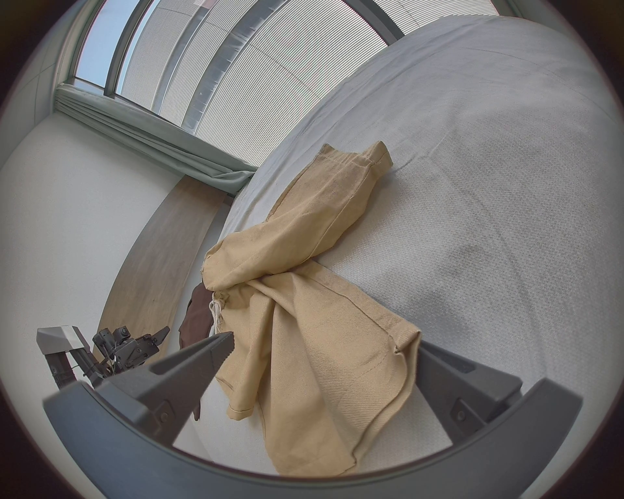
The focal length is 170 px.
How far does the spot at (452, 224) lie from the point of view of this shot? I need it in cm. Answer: Maybe 9.2 cm.
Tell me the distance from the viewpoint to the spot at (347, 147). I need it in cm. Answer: Looks like 25.3 cm.
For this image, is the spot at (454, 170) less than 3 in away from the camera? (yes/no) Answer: No
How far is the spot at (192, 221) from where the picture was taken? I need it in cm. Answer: About 101.8 cm.
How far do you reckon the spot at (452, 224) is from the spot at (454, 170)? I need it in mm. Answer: Straight line: 50 mm.
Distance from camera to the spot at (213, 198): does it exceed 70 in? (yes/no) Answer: No
